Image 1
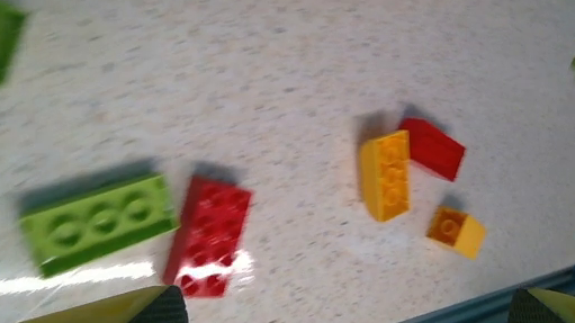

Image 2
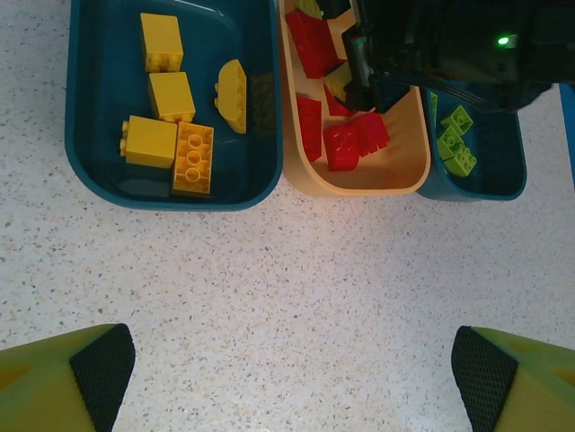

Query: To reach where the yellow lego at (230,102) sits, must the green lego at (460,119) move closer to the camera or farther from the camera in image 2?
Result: closer
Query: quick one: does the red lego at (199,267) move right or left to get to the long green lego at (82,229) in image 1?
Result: left
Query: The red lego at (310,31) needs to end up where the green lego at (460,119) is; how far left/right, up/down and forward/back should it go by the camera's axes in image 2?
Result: right 8.6 in, then down 1.8 in, then forward 5.7 in
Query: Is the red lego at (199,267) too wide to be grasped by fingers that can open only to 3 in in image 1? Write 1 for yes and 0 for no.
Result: 0
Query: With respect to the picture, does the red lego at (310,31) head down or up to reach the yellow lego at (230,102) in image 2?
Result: down
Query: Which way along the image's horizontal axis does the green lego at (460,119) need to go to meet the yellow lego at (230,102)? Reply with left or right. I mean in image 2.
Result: left
